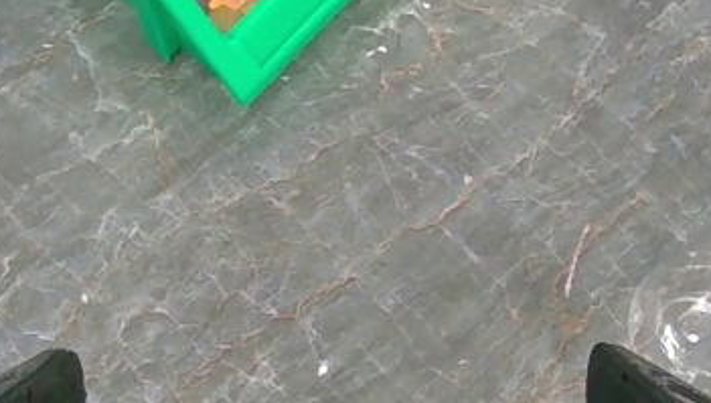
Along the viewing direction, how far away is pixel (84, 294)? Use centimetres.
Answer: 37.2 centimetres
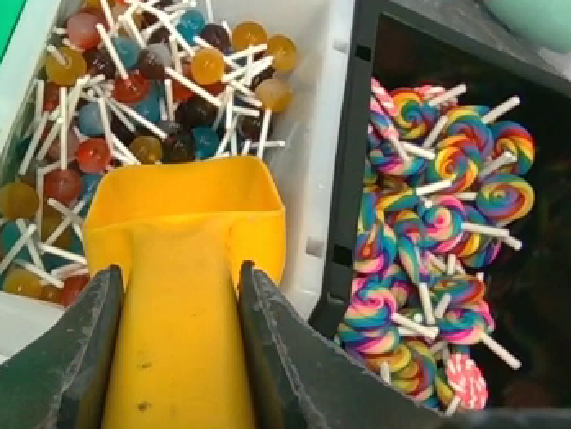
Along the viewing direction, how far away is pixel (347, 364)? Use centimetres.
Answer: 9.7 centimetres
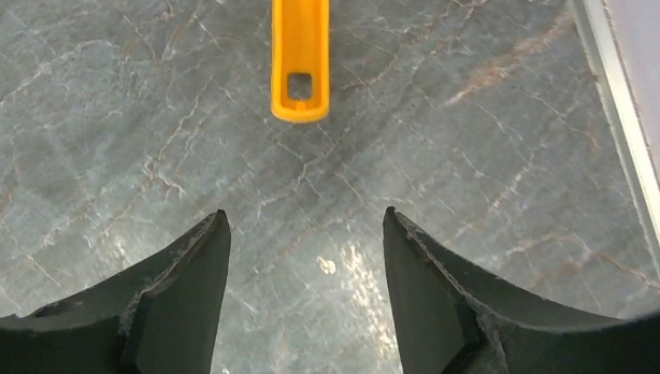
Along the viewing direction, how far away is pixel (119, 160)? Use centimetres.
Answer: 20.4 centimetres
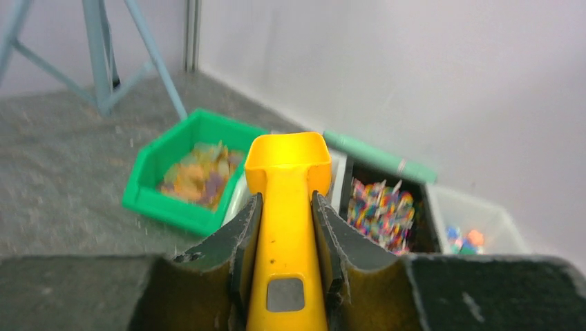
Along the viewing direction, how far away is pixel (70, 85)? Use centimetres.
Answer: 44.4 centimetres
